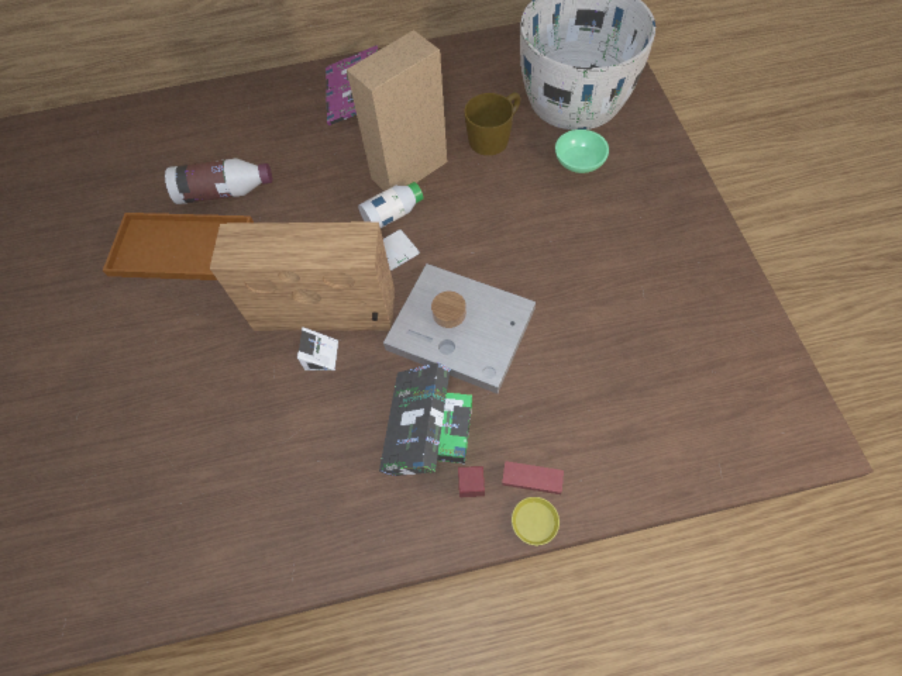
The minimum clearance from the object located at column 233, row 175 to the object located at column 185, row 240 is 18 mm.
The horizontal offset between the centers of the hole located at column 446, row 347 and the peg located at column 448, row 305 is 52 mm.
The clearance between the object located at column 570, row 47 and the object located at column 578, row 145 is 17 mm.
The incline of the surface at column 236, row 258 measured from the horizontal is 0 deg.
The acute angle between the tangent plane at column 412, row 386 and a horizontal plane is 39 deg.
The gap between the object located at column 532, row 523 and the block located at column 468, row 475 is 38 mm.
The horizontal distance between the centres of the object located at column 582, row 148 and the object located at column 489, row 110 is 152 mm.
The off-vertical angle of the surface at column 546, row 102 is 12 deg.
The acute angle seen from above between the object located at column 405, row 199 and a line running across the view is 33 deg.
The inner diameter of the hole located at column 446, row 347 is 22 mm.
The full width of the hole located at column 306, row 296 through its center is 37 mm.
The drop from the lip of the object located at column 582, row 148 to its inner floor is 21 mm.
